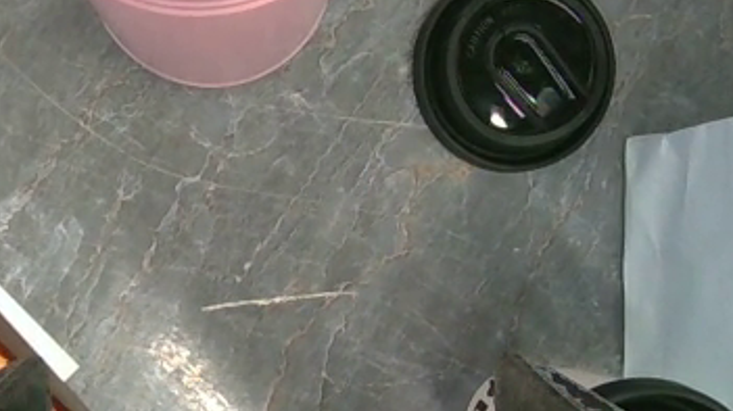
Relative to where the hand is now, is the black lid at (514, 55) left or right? right
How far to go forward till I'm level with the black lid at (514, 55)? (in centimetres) 21.0 cm
